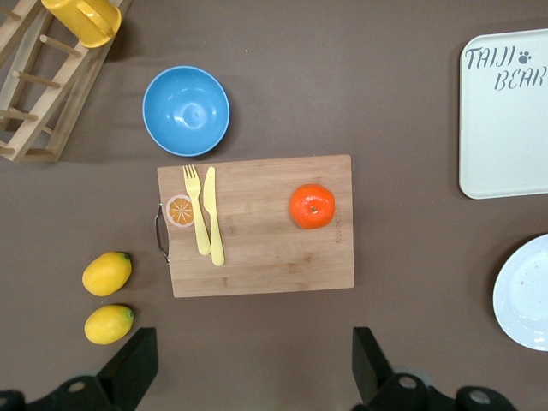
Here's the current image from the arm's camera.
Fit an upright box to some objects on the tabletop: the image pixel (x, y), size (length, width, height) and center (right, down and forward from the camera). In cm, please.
1. blue bowl: [186, 110]; [13.4, 13.0, 4.9]; [-13.9, -15.1, 54.6] cm
2. yellow lemon: [109, 272]; [7.8, 6.1, 5.8]; [-28.5, 11.4, 58.6] cm

